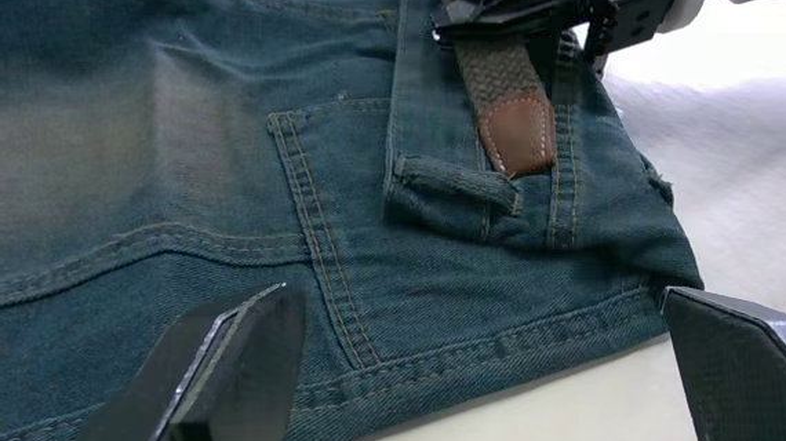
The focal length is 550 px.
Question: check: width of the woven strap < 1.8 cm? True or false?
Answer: false

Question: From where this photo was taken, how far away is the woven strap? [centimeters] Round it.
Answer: 24

